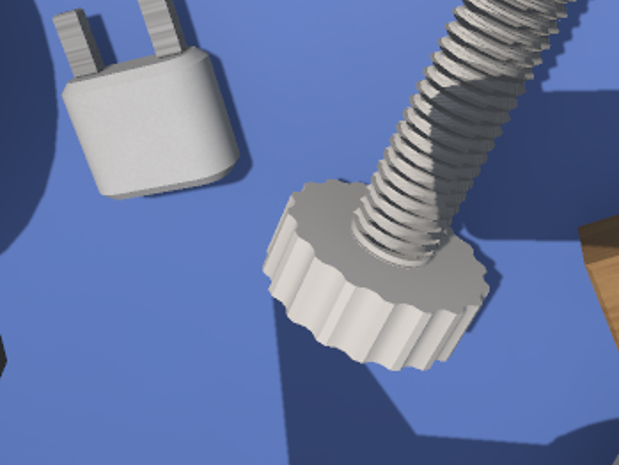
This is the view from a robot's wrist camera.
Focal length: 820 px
**the surface at x=236, y=442 further than 16 cm from cam**
Yes.

**Please determine how far apart the charger at x=146, y=107 and the surface at x=414, y=16 are.**
Looks like 6.3 cm.

**Are the camera and the charger at x=146, y=107 separated by more than 7.7 cm?**
Yes.

